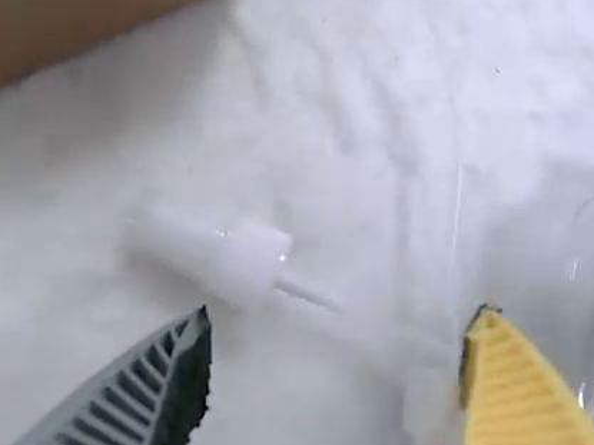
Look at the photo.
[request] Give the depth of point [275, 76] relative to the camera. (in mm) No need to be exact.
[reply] 179 mm
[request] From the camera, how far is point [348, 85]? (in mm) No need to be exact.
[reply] 183 mm
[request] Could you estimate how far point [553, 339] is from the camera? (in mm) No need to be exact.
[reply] 192 mm
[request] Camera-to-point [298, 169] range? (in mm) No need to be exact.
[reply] 177 mm
